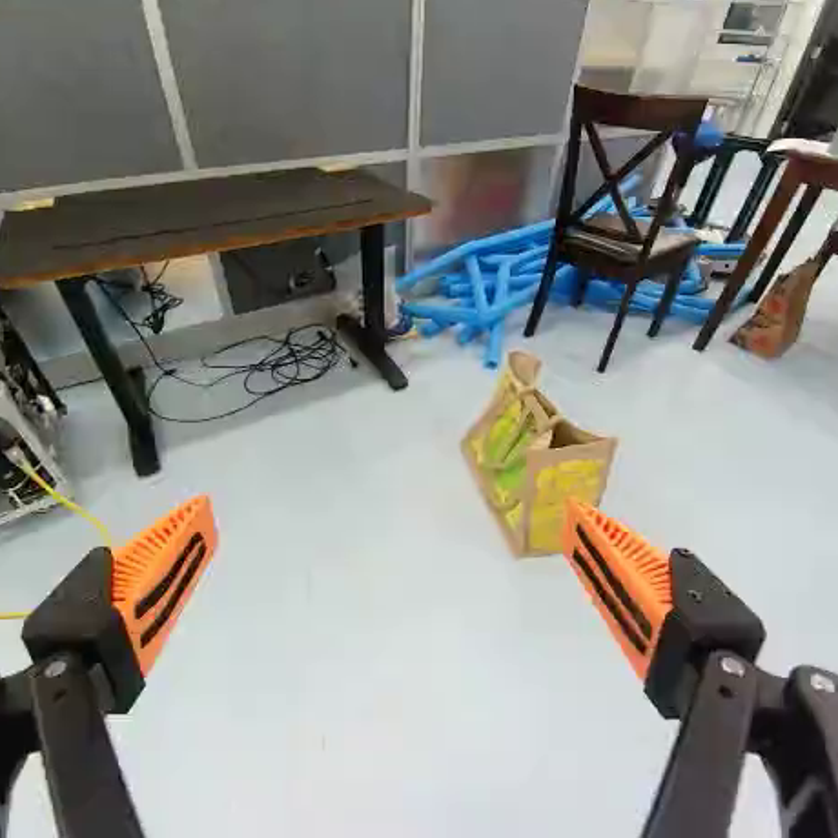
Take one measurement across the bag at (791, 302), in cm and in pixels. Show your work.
True size ≈ 48.3 cm
Opposite edges: (752, 351), (823, 263)
Size in pixels = √((823 - 752)² + (351 - 263)²) = 113 px
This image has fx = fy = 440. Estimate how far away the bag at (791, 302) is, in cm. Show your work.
Depth = focal length · true size / size in pixels = 440 · 48.3 / 113 = 188.1 cm
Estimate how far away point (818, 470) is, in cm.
135.5
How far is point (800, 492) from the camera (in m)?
1.29
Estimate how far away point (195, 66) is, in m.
1.30
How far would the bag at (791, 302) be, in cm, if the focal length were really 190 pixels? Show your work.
Depth = focal length · true size / size in pixels = 190 · 48.3 / 113 = 81.2 cm
